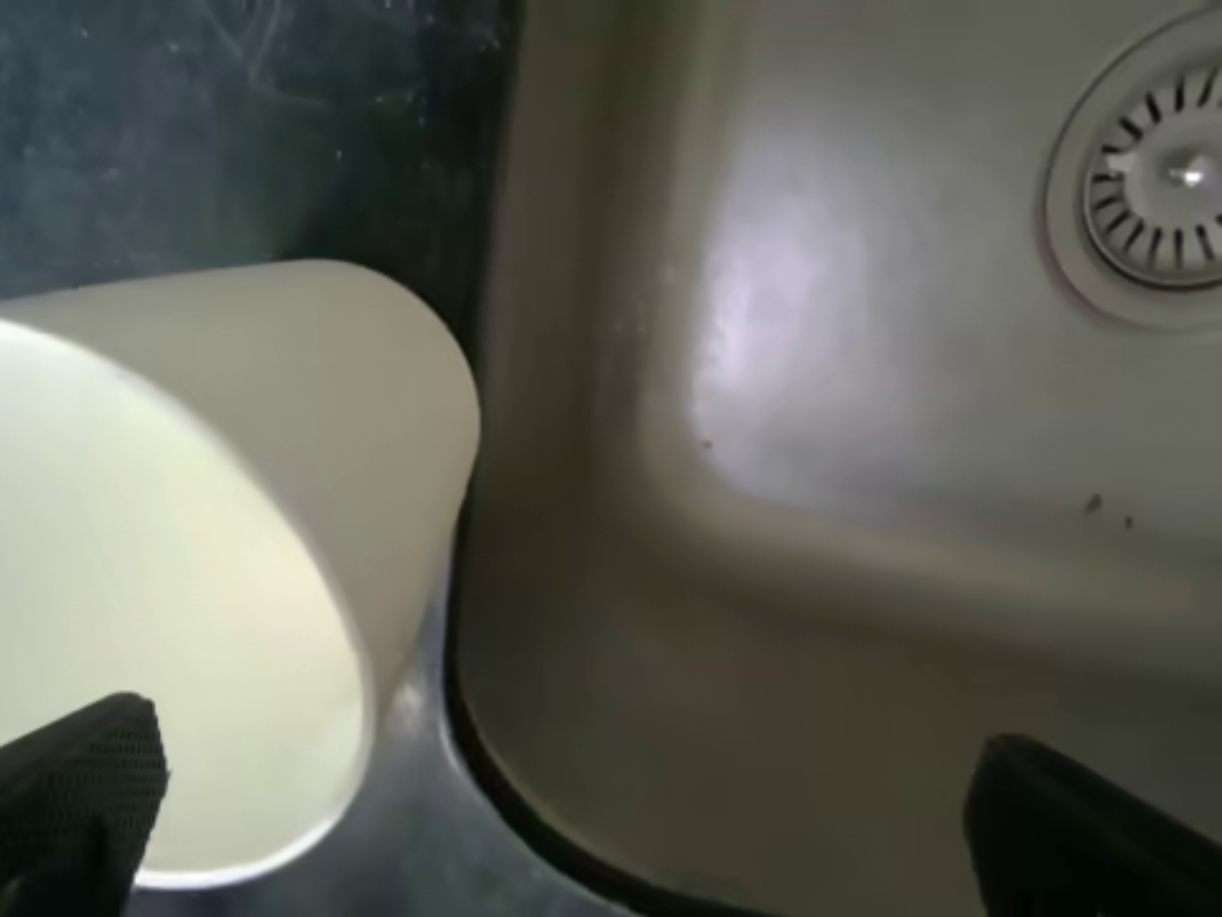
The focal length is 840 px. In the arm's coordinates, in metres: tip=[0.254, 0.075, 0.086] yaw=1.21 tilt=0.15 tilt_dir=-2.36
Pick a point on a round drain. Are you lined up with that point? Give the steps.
Round drain: at (1210, 169)
Going straight down, the gripper lands at: (662, 283)
Error right in the image ~ 0.191 m
Error up in the image ~ 0.049 m
Image right, in the arm's axes = (cos(yaw), sin(yaw)) = (cos(1.21), sin(1.21)) = (0.353, 0.936)
Image up, in the arm's axes = (-sin(yaw), cos(yaw)) = (-0.936, 0.353)
Move = error right * image right + error up * image up = 0.191 * (0.353, 0.936) + 0.049 * (-0.936, 0.353) = (0.022, 0.196) m
Goal = tip + move = (0.254, 0.075) + (0.022, 0.196) = (0.276, 0.271) m
Length of the move = sqrt(0.022**2 + 0.196**2) = 0.197 m
Lined up (within 0.02 m)? 0.197 >= 0.02, so no
